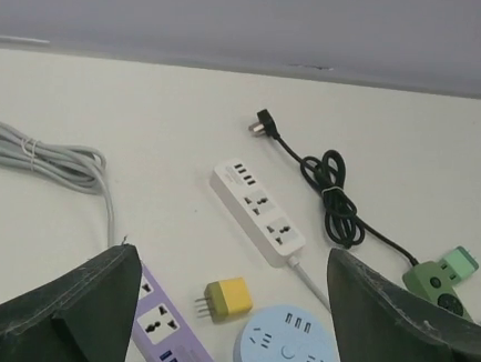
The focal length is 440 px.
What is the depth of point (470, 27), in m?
0.80
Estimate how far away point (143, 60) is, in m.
0.71
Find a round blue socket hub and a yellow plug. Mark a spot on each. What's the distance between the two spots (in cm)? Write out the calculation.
Round blue socket hub: pixel (283, 352), depth ≈ 46.7 cm
Yellow plug: pixel (226, 299), depth ≈ 48.7 cm
Offset across the image ≈ 8.2 cm
Depth offset = 48.7 − 46.7 = 2.0 cm
Straight-line distance = √(offset across the image² + depth offset²) = √(8.2² + 2.0²) = 8.4 cm
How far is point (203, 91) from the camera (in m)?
0.71
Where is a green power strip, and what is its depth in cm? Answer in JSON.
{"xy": [431, 280], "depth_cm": 58.0}
